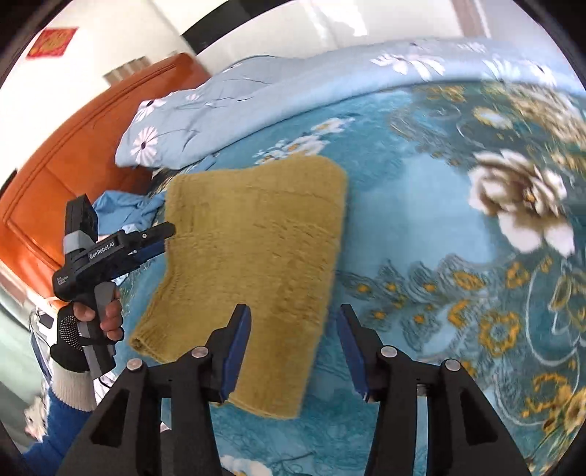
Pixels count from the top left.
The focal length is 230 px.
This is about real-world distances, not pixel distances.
Input: How far do you reckon the spot at (134,274) is from the spot at (324,373)? No need to be exact.
Output: 0.49 m
Input: Along the viewing direction, how far away is the spot at (324,373)? No need to be exact.
Output: 0.16 m
Input: How much distance separates the camera from the spot at (317,183)? No need to be exact.
Output: 0.23 m
Input: Would the spot at (246,231) be farther from the viewpoint than the spot at (134,274)? (yes/no)
Output: No
Input: Looking at this photo, would you say the spot at (354,261) is nearer to the camera than the spot at (278,168)? (yes/no)
Output: Yes
